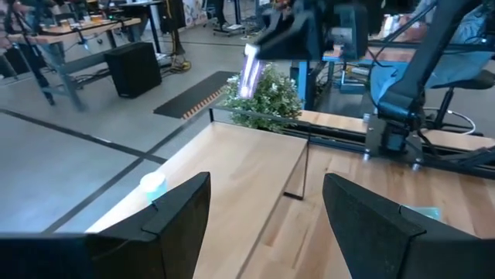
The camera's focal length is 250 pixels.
With respect to the fingers, the white cap is located on the left.
Counting only the direction the gripper points, the white cap is ahead of the jaw tips by 0.157 metres.
